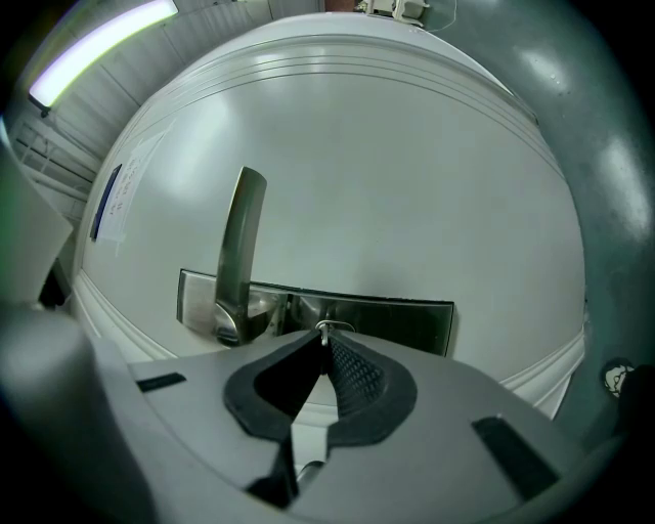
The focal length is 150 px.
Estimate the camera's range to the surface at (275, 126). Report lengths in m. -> 0.194
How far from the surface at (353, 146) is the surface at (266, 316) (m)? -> 0.230
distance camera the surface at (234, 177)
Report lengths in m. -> 0.180
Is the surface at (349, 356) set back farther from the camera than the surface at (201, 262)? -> No.
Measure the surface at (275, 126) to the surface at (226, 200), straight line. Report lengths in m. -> 0.142
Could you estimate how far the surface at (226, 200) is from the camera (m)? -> 0.175
